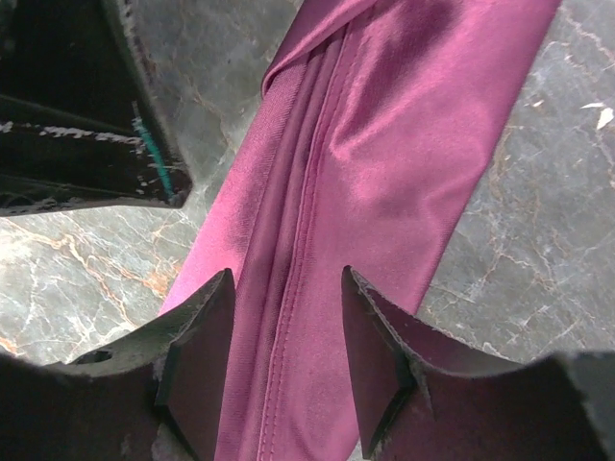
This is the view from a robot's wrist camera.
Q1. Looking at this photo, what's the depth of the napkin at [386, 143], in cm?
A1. 16.3

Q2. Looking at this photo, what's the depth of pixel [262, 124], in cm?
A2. 16.4

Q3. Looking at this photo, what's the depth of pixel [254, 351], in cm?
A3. 17.7

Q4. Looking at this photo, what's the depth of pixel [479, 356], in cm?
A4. 7.5

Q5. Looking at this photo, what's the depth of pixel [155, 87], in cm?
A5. 17.0

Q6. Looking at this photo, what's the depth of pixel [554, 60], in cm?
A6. 16.2

